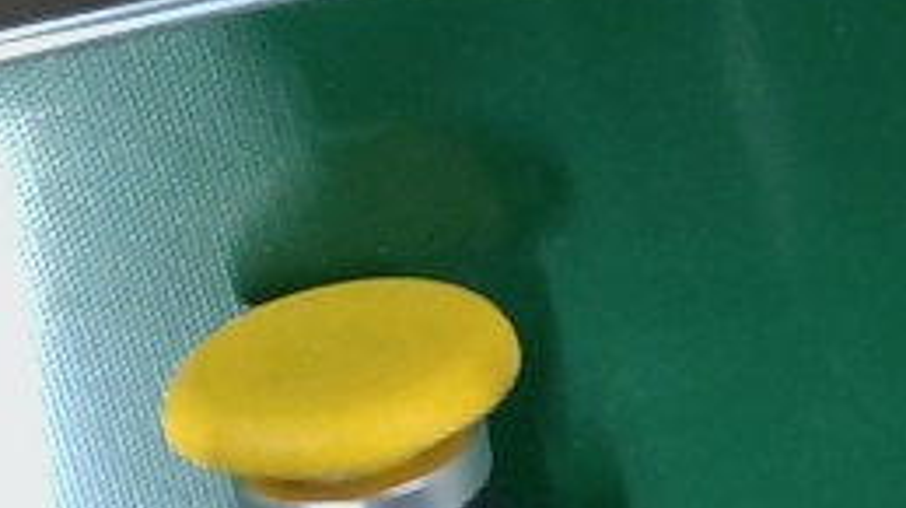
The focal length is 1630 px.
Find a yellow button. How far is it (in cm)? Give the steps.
Position in the image: (344, 380)
Edge pixels: (166, 413), (518, 354)
Span in the image = sqrt((518 - 166)**2 + (413 - 354)**2) = 357 px
Physical span ~ 3.8 cm
Distance = focal length * physical span / span in the image = 1630 * 3.8 / 357 = 17.4 cm
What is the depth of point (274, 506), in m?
0.168
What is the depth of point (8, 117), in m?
0.188
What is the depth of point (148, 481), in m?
0.199
